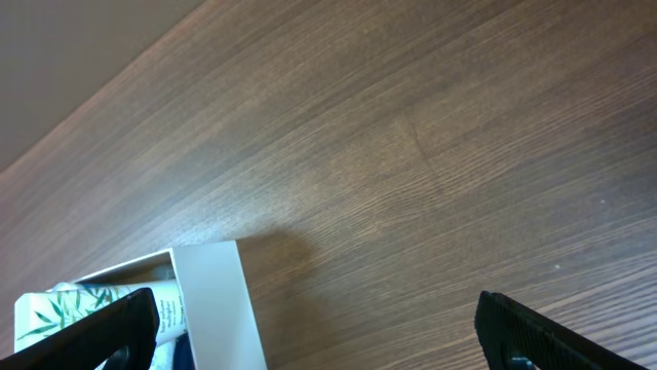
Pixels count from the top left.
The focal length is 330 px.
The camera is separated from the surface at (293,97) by 0.395 metres.
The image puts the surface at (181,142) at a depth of 0.444 metres.
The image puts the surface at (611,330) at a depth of 0.277 metres.
